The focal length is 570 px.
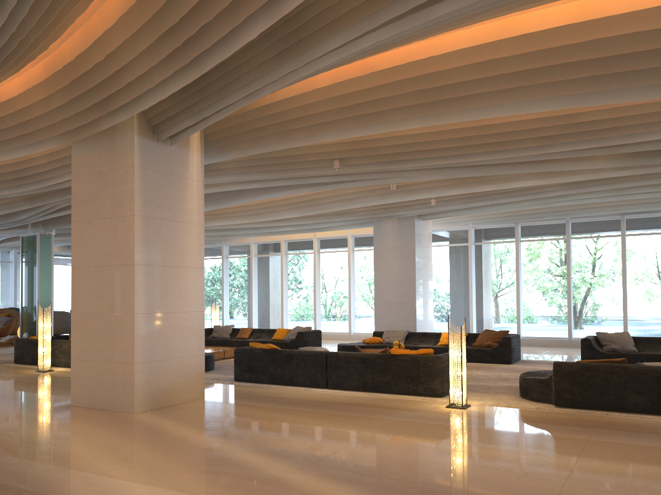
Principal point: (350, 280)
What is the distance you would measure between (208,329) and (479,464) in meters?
12.6

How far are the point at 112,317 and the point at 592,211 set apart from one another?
12.3 meters

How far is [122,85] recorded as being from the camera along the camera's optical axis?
19.7 feet

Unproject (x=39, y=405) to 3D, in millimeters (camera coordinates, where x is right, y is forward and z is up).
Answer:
(-4226, 7788, -1706)

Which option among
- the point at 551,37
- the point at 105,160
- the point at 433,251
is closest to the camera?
the point at 551,37

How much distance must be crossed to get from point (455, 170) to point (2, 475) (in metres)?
7.63

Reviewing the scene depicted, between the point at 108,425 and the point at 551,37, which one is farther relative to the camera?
the point at 108,425

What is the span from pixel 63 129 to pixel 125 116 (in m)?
1.33

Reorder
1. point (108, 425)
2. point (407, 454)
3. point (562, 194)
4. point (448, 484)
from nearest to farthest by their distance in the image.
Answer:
point (448, 484) < point (407, 454) < point (108, 425) < point (562, 194)

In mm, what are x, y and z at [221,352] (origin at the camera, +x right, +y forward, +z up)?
(-2958, 13165, -1652)

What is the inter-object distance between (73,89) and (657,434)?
7361 mm

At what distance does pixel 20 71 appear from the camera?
6.50m

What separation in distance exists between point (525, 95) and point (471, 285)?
36.3 ft

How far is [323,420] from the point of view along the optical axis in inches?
262

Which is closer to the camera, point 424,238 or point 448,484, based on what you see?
point 448,484

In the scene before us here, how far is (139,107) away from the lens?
632 centimetres

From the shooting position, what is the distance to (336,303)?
769 inches

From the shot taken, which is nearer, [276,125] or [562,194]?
[276,125]

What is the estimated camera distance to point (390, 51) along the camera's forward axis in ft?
20.3

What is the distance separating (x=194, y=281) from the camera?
26.7 ft

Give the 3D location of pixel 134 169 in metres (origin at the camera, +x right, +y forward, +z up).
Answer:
(-2.73, 7.25, 1.41)

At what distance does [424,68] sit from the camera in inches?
243

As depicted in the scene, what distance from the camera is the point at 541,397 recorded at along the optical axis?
7.47m
